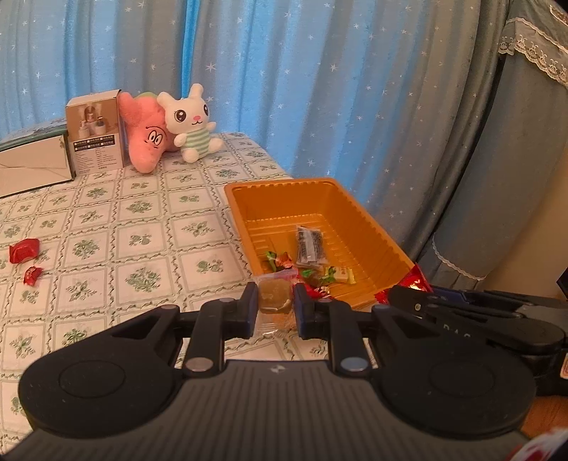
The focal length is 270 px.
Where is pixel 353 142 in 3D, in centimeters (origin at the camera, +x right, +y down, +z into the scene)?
(30.4, -32.9, 100.3)

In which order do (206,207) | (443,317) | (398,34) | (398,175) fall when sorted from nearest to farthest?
(443,317)
(206,207)
(398,34)
(398,175)

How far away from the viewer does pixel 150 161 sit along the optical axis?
53.7cm

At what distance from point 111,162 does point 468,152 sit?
134.6 cm

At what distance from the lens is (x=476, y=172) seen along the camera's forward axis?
2.897 feet

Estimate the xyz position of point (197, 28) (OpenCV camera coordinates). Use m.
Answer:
(-0.232, -0.567, 0.590)

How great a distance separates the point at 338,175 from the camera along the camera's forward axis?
1096 millimetres

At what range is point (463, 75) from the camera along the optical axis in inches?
29.41

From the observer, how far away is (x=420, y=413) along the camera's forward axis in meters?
0.039

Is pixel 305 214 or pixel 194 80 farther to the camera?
pixel 194 80

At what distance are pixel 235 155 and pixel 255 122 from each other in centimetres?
27.6

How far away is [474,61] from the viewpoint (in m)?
0.717

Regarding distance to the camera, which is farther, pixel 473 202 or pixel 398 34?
pixel 473 202

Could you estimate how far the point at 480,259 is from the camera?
3.134ft

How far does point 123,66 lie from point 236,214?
712mm

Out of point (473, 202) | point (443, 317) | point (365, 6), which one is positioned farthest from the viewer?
point (473, 202)

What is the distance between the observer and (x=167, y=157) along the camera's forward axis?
64.1 cm

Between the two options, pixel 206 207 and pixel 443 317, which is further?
pixel 206 207

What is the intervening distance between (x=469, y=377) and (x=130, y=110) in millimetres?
690

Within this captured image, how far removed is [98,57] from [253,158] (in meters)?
0.640

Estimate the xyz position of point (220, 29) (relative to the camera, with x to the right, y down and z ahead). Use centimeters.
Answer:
(-16.6, -56.9, 61.2)

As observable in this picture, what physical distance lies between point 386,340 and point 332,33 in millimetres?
935

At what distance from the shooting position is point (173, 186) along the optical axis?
52.7 centimetres
